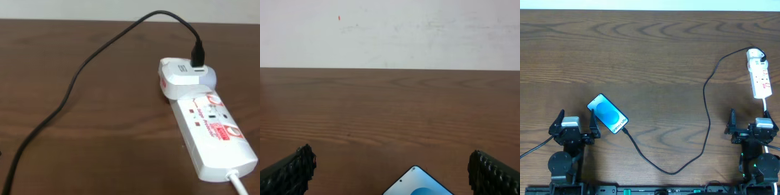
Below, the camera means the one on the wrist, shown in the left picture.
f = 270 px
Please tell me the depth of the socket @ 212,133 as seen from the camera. 30 centimeters
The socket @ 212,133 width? 7 centimeters
